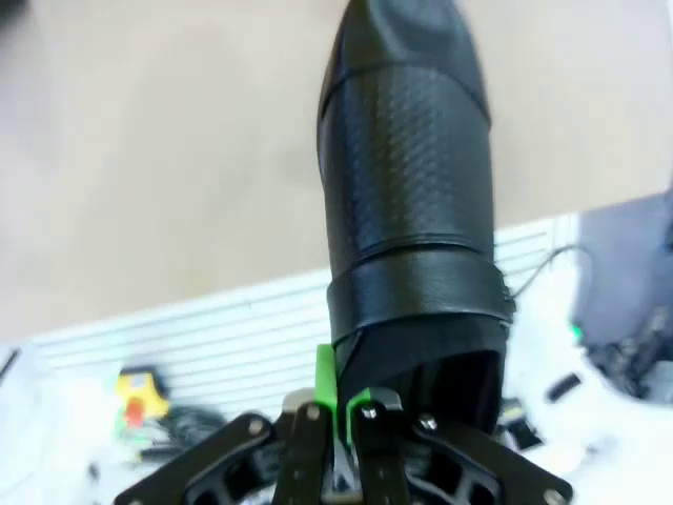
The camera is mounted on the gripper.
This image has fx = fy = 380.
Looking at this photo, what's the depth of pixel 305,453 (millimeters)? 88 mm
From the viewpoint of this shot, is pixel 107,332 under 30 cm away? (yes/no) no
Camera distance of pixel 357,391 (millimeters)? 114 mm
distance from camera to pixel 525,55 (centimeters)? 27.5 cm
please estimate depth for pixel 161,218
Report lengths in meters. 0.325 m
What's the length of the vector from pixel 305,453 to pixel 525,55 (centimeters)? 34.6 cm
